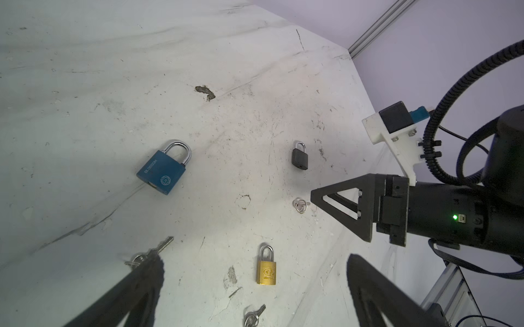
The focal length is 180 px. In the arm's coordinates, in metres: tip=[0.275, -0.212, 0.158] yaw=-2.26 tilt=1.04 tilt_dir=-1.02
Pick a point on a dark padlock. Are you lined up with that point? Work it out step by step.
Dark padlock: pixel (161, 173)
Going straight down, the gripper lands at: (192, 266)
Error right in the picture ~ -0.051 m
Error up in the picture ~ 0.086 m
Picture right, in the arm's axes = (cos(yaw), sin(yaw)) = (cos(-2.26), sin(-2.26)) = (-0.636, -0.772)
Picture up, in the arm's axes = (-sin(yaw), cos(yaw)) = (0.772, -0.636)
Move = error right * picture right + error up * picture up = -0.051 * (-0.636, -0.772) + 0.086 * (0.772, -0.636) = (0.099, -0.015) m
New position = tip + move = (0.275, -0.212) + (0.099, -0.015) = (0.374, -0.227) m
Distance to move = sqrt(0.099**2 + (-0.015)**2) = 0.100 m
Lined up (within 0.02 m)? 0.100 >= 0.02, so no
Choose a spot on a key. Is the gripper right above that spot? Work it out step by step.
Key: pixel (252, 316)
Going straight down, the gripper lands at: (192, 266)
Error right in the picture ~ 0.075 m
Error up in the picture ~ -0.048 m
Picture right, in the arm's axes = (cos(yaw), sin(yaw)) = (cos(-2.26), sin(-2.26)) = (-0.636, -0.772)
Picture up, in the arm's axes = (-sin(yaw), cos(yaw)) = (0.772, -0.636)
Move = error right * picture right + error up * picture up = 0.075 * (-0.636, -0.772) + (-0.048) * (0.772, -0.636) = (-0.085, -0.027) m
New position = tip + move = (0.275, -0.212) + (-0.085, -0.027) = (0.190, -0.239) m
Distance to move = sqrt((-0.085)**2 + (-0.027)**2) = 0.089 m
Lined up (within 0.02 m)? 0.089 >= 0.02, so no
